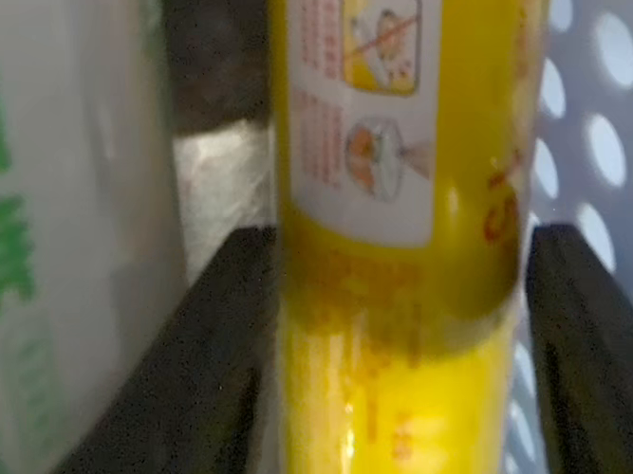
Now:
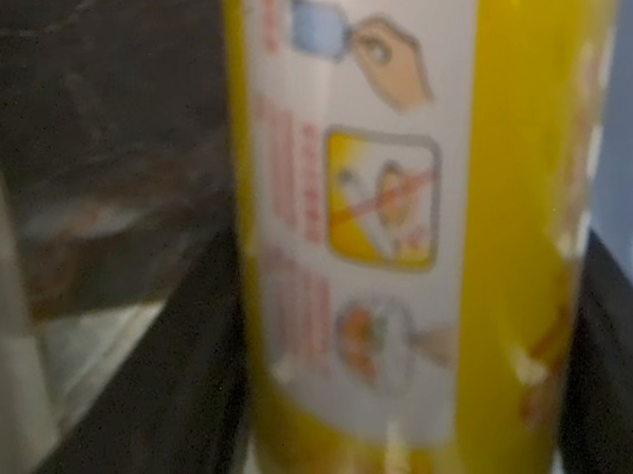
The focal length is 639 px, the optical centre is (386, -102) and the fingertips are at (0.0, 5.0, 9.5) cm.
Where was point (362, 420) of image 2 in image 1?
[364, 225]
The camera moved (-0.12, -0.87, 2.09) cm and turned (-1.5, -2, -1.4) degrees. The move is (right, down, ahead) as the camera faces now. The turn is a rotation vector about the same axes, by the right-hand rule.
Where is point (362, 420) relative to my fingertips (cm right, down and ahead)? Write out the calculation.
In image 1: (364, 225)
Lens distortion: small
Corrected for the turn = (364, 225) rotated by (1.5, 2, 1.4) degrees = (379, 204)
Disparity in y = 204 - 420 = -216 px
Pixels from centre = 204 - (-102) = 306 px
Depth = (focal length * move down - pixels from centre * move ahead) / disparity = (639 * (-0.87) - 306 * 2.09) / (-216) = (-555.93 - 639.54) / (-216) = -1195.47 / (-216) = 5.5 cm
Right of the camera ≈ -0.2 cm
Down from the camera ≈ 4.3 cm
Offset = (right, down, depth) - fingertips = (-0.2, 4.3, 5.5) - (0.0, 5.0, 9.5) = (-0.2, -0.7, -4.0) cm
Between the fingers? no
